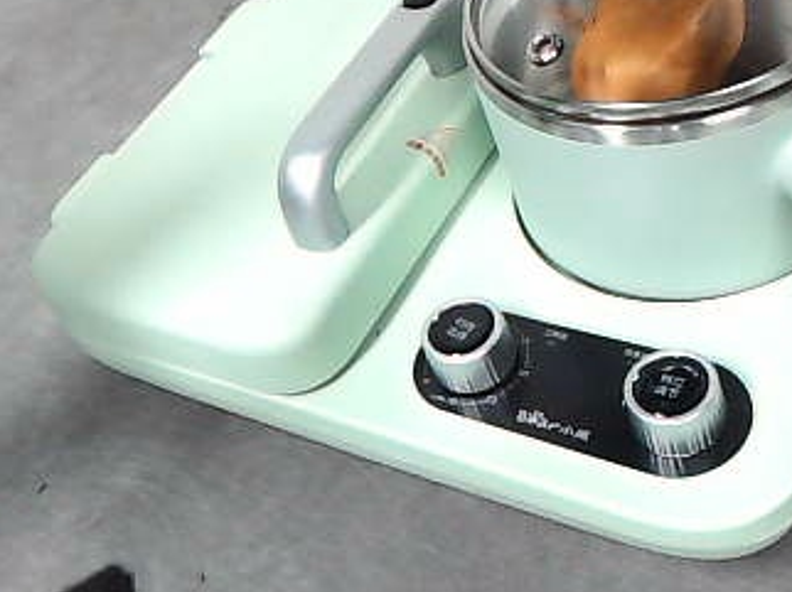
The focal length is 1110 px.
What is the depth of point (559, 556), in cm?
43.4
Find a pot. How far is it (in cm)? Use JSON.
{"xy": [707, 195], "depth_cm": 37.9}
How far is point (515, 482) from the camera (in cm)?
40.4
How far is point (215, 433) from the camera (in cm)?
52.1
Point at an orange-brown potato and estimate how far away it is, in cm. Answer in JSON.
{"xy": [665, 35], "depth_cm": 40.8}
